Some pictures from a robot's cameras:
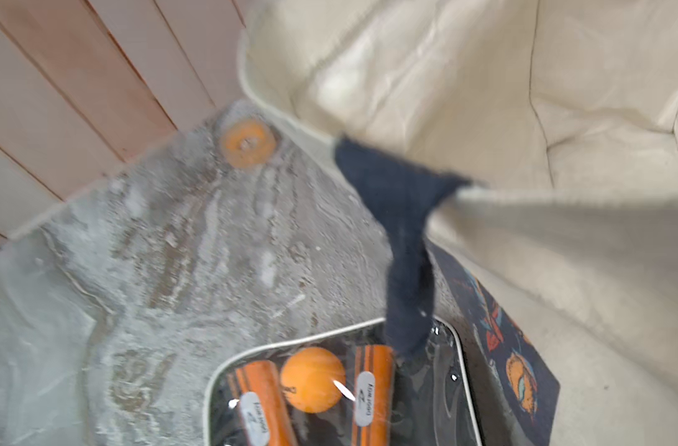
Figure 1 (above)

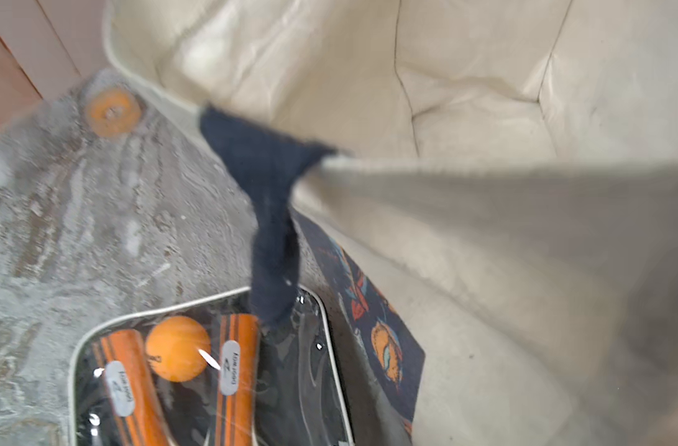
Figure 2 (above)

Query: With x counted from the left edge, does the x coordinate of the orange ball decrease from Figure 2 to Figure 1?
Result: No
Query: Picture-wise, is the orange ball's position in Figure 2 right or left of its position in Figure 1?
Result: Left
